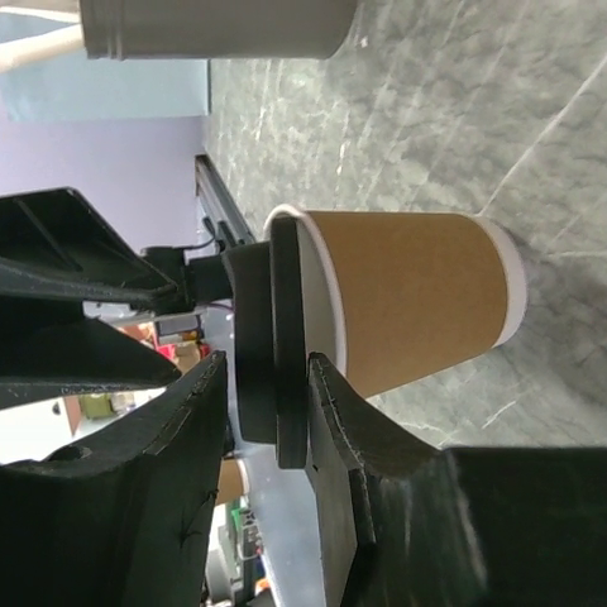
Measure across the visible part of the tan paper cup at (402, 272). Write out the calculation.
True size ≈ 6.2 cm
Opposite edges: (382, 213), (437, 371)
Size in the image = √((437 − 382)² + (371 − 213)²) = 167 px
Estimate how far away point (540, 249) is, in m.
0.193
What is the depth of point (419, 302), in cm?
16.7
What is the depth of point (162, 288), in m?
0.182
